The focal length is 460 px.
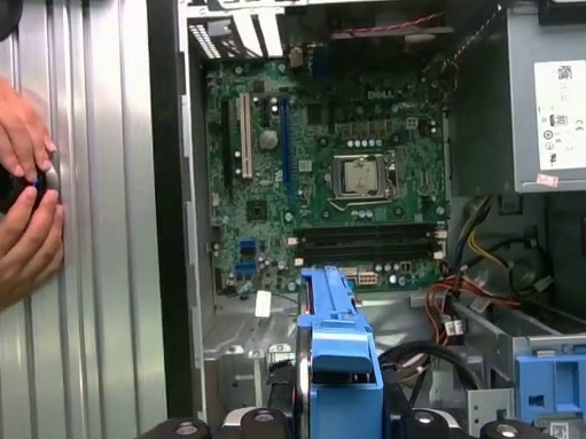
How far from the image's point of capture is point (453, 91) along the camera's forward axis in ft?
1.484

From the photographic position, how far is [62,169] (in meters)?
0.499

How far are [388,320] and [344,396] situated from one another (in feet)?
1.205

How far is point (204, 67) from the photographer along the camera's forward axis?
18.49 inches

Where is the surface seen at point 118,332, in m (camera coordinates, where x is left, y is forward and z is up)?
(0.191, 0.501, -0.124)

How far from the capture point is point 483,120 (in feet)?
1.250

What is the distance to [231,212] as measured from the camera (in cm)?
47.4

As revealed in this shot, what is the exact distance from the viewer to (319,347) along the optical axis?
13.7 cm

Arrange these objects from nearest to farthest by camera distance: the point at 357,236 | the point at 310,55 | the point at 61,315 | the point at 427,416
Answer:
the point at 427,416
the point at 310,55
the point at 357,236
the point at 61,315

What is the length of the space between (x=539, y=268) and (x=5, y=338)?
1.913 feet

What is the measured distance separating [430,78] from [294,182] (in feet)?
0.585

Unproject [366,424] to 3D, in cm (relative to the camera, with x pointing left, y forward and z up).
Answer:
(-2.1, 13.0, -5.9)

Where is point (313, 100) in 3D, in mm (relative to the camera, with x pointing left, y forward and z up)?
(-21, 468, 124)

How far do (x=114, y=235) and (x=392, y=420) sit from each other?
440 millimetres

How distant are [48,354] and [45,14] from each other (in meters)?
0.375

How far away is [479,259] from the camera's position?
0.473 m

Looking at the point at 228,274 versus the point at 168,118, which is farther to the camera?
the point at 228,274

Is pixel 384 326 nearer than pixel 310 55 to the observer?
No

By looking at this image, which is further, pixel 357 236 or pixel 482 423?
pixel 357 236

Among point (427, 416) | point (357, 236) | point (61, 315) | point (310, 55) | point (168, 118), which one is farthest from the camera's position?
point (61, 315)

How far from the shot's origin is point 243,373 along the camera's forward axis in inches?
13.93

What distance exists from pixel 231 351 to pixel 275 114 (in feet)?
0.807

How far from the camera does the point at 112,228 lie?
498 mm
